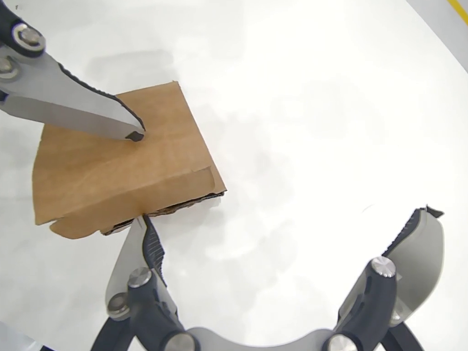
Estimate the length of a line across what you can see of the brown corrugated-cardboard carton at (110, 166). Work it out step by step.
Real size ~ 8.2 cm
Endpoints: (33, 194), (200, 134)
Size in the image = sqrt((200 - 33)**2 + (194 - 134)**2) = 177 px
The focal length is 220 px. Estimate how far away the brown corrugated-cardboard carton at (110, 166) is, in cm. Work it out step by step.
Distance from the camera = focal length * real size / size in the image = 220 * 8.2 / 177 = 10.2 cm
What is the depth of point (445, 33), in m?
1.162
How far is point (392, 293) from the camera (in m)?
0.070
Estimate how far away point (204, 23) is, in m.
0.220
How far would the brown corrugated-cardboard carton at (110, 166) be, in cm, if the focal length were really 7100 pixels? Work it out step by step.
Distance from the camera = focal length * real size / size in the image = 7100 * 8.2 / 177 = 328.9 cm
